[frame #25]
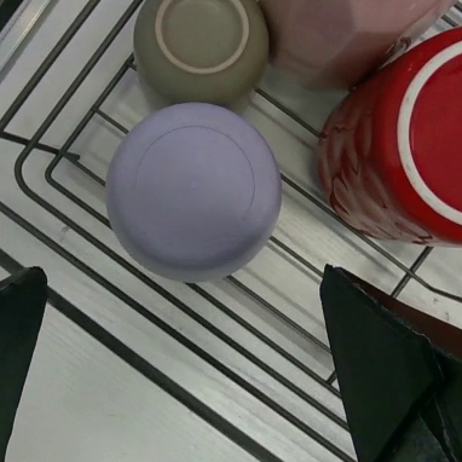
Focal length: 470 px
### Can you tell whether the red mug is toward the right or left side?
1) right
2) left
1)

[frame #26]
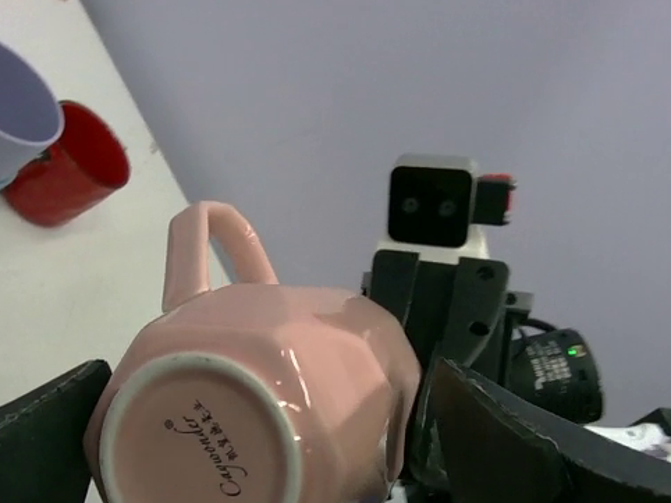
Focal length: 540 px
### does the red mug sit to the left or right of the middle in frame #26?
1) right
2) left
2)

